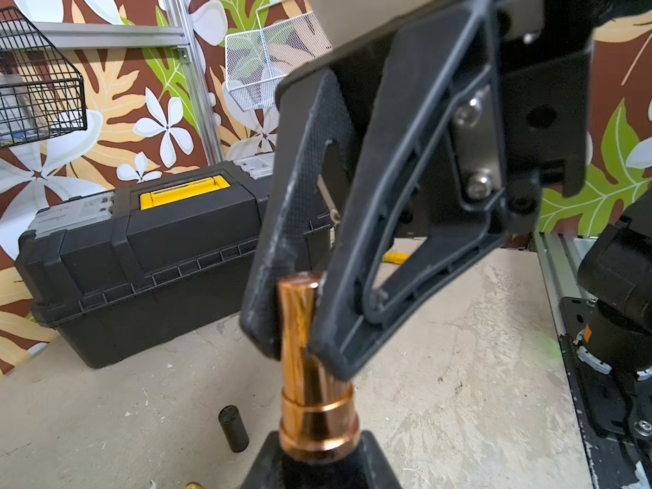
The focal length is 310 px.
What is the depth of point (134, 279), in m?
0.398
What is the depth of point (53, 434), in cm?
36.4
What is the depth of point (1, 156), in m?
0.451
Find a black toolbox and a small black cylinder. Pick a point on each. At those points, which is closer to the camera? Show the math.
Black toolbox: at (135, 259), depth ~ 39.0 cm
Small black cylinder: at (230, 419), depth ~ 30.3 cm
Compare the depths: 30.3 < 39.0
Answer: small black cylinder
